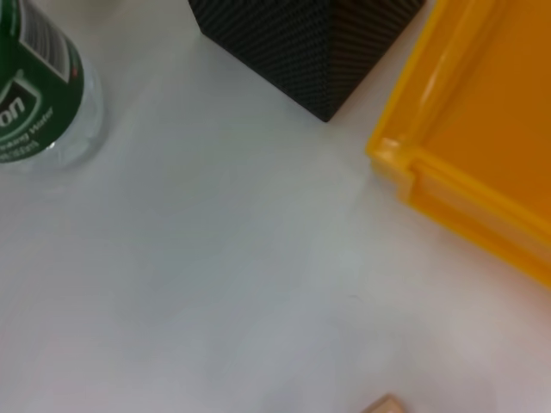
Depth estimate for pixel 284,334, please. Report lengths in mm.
around 204 mm
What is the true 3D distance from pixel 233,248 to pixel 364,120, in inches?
around 3.0 in
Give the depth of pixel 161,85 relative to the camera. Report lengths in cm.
around 22.8 cm
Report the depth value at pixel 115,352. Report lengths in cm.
around 20.8 cm
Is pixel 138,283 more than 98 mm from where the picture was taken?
yes
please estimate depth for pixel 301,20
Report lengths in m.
around 0.151 m
